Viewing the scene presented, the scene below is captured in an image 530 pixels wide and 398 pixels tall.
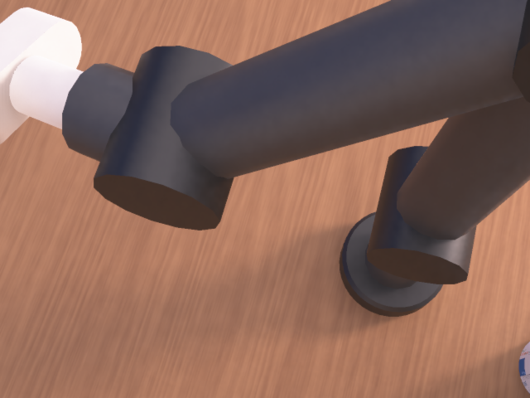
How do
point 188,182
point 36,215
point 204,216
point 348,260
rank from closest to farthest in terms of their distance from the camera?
1. point 188,182
2. point 204,216
3. point 348,260
4. point 36,215

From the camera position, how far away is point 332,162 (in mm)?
789

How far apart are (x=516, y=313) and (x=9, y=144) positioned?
0.60 m

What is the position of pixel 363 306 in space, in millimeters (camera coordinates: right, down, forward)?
(105, 114, 722)

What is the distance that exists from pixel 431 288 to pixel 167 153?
0.40 meters

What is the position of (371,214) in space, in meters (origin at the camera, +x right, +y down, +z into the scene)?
(0.115, 0.017, 0.733)

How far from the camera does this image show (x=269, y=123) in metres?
0.37

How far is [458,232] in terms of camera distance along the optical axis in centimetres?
51.9

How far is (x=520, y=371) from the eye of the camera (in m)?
0.70

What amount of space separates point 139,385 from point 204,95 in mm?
407

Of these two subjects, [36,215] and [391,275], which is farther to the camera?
[36,215]

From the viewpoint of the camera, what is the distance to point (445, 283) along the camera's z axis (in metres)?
0.59

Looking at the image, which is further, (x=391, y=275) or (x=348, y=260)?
(x=348, y=260)

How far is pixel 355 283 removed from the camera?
704mm

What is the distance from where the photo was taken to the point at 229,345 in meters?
0.72

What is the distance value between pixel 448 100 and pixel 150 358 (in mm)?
490

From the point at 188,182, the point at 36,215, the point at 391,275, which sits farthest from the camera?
the point at 36,215

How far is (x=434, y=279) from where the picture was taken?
58.9 centimetres

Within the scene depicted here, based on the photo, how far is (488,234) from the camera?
0.76 m

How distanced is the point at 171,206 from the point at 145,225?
1.108 feet

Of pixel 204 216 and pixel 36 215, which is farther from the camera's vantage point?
pixel 36 215

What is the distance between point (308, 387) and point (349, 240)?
0.16m

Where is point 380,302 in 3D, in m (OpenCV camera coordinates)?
(0.119, 0.106, 0.698)
